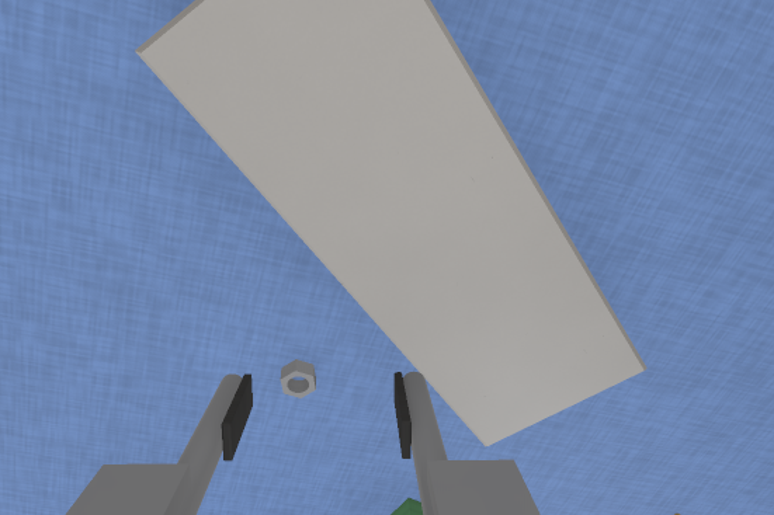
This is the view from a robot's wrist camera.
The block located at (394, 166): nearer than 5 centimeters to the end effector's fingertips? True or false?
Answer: false
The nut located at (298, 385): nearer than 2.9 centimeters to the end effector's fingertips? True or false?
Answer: false
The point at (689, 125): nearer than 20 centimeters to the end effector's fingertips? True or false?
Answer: true
